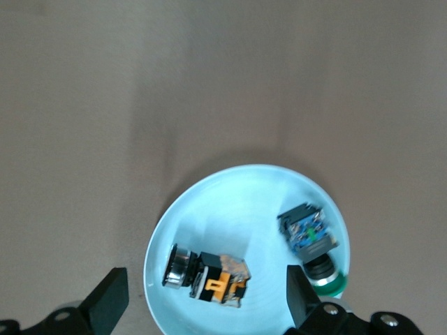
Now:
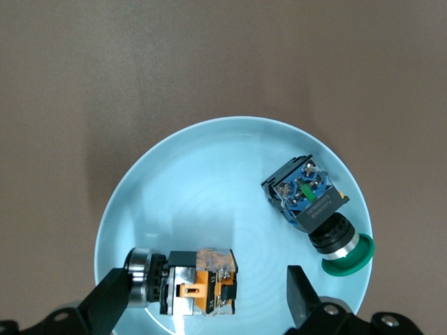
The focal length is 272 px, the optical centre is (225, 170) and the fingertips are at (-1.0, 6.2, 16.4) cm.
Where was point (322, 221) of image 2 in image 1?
[315, 257]
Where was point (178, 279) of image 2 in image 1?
[208, 275]
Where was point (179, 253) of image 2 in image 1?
[208, 255]
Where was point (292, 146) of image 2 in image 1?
[305, 194]
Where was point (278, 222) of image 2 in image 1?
[282, 247]
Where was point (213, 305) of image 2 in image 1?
[226, 298]
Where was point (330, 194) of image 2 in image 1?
[326, 239]
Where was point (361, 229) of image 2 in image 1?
[341, 268]
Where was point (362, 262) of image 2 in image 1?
[335, 292]
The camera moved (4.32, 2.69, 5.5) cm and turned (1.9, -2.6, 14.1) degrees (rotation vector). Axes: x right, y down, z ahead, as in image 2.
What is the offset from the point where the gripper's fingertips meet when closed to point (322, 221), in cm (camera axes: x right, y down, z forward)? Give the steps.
Match in image 1: (315, 257)
Lens distortion: small
With the camera's turn undone = (315, 257) rotated by (-1.9, 2.6, -14.1) degrees = (350, 242)
Shift in x = 350 - 322 = 28 px
Pixels from centre = 350 - 225 = 125 px
Depth = (focal length * move right - pixels from centre * move ahead) / shift = (272 * 4.32 - 125 * 5.5) / 28 = (1175.04 - 687.5) / 28 = 487.54 / 28 = 17.4 cm
Right of the camera = (x - centre x) * depth / focal length = (322 - 225) * 17.4 / 272 = 6.2 cm
Down from the camera = (y - centre y) * depth / focal length = (221 - 170) * 17.4 / 272 = 3.3 cm
From the fingertips = (right, down, depth) - fingertips = (6.2, 3.3, 17.4) - (-1.0, 6.2, 16.4) = (7.2, -2.9, 1.0) cm
Would the fingertips close on that exact spot? no
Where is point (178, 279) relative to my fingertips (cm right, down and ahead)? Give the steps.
Match in image 1: (208, 275)
Lens distortion: small
With the camera's turn undone = (208, 275) rotated by (-1.9, 2.6, -14.1) degrees = (248, 285)
Shift in x = 248 - 178 = 70 px
Pixels from centre = 248 - 225 = 23 px
Depth = (focal length * move right - pixels from centre * move ahead) / shift = (272 * 4.32 - 23 * 5.5) / 70 = (1175.04 - 126.5) / 70 = 1048.54 / 70 = 15.0 cm
Right of the camera = (x - centre x) * depth / focal length = (178 - 225) * 15.0 / 272 = -2.6 cm
Down from the camera = (y - centre y) * depth / focal length = (279 - 170) * 15.0 / 272 = 6.0 cm
From the fingertips = (right, down, depth) - fingertips = (-2.6, 6.0, 15.0) - (-1.0, 6.2, 16.4) = (-1.6, -0.2, -1.4) cm
Would the fingertips close on that exact spot? yes
